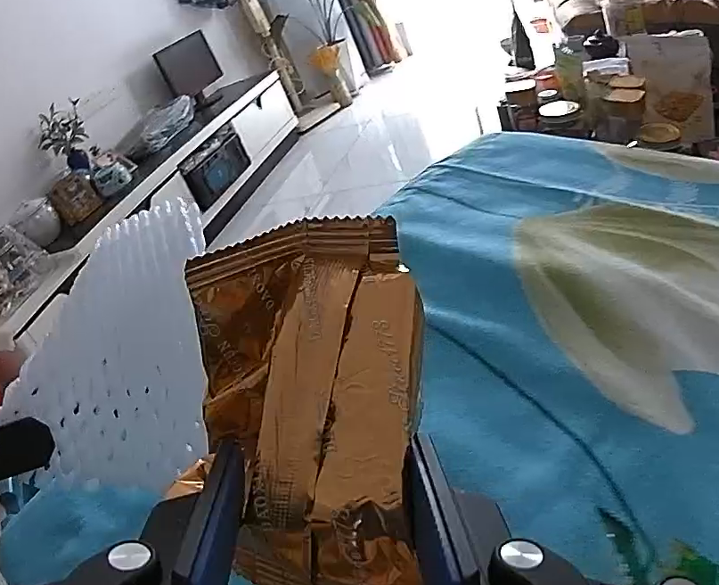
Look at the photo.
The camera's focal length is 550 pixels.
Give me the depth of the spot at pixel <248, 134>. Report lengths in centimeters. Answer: 228.1 centimeters
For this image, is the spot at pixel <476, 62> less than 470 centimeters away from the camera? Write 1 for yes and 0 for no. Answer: 1
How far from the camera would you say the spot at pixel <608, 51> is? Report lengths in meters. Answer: 1.155 meters
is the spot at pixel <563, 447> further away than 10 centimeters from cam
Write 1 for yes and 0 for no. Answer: 1
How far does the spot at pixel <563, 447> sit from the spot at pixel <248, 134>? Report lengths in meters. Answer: 2.307 meters
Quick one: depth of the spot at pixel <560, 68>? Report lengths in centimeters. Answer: 95.5 centimeters
